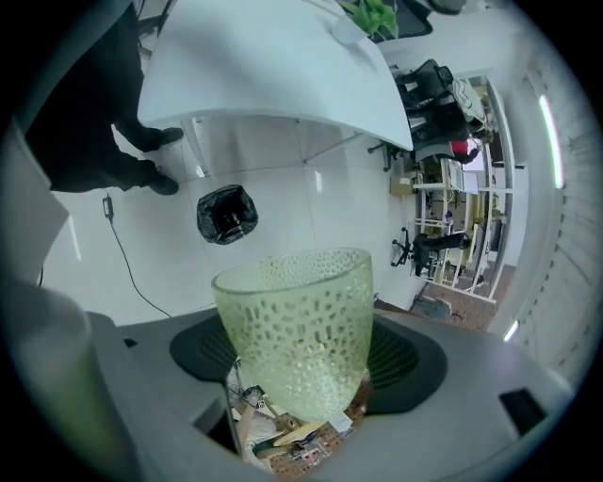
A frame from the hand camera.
What's the depth of the point at 221,145 in this frame? -> 780 millimeters
Compute the depth of the point at 377,216 in camera coordinates. -> 1676 millimeters
How far is the point at 277,154 from me, looking through this camera? -> 972 millimeters
The point at 312,168 and the point at 363,238: which of them is farther from the lens? -> the point at 363,238
distance the point at 277,154 and the point at 377,216 -> 1394 millimeters
